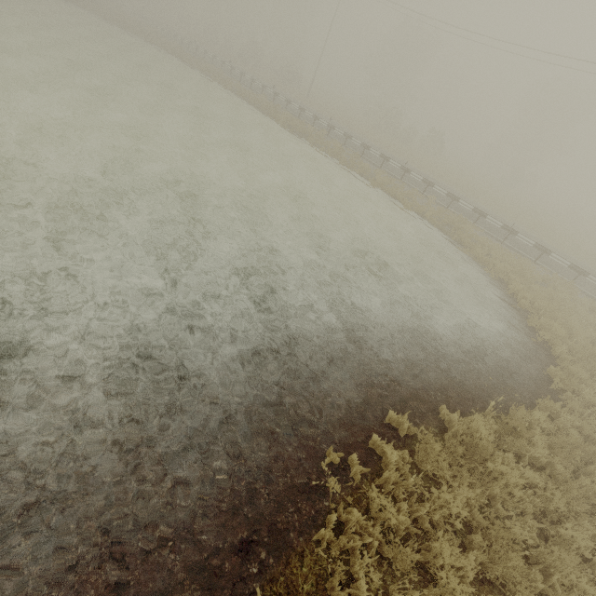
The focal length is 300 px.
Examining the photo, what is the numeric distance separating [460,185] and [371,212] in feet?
59.0

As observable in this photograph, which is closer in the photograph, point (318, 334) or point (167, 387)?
point (167, 387)

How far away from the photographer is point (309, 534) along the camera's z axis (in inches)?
159

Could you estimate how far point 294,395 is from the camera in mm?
5629

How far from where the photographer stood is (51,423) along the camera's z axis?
408 cm

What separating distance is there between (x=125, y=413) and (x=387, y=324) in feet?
21.5

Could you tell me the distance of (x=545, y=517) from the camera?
17.8 feet

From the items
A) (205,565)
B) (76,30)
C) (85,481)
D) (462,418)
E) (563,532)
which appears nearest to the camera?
(205,565)

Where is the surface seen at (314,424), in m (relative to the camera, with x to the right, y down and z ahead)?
(0.29, 2.25, 5.30)

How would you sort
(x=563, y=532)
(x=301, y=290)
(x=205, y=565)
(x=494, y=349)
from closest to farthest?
(x=205, y=565)
(x=563, y=532)
(x=301, y=290)
(x=494, y=349)

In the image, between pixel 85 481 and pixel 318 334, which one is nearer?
pixel 85 481

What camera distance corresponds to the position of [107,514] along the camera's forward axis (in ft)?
11.6

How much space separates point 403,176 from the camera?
22.5 m

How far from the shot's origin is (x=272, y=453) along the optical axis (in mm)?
4691

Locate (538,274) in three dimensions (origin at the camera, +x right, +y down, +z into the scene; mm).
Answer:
(11840, -1168, 14656)

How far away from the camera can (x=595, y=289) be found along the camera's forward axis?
55.2ft

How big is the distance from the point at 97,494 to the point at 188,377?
195 cm

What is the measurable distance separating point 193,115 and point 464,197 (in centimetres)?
2109

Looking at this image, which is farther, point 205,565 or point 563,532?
point 563,532

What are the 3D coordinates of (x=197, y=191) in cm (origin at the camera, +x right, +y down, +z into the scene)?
(-372, -396, 1108)

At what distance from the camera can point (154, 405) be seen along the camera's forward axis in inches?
184
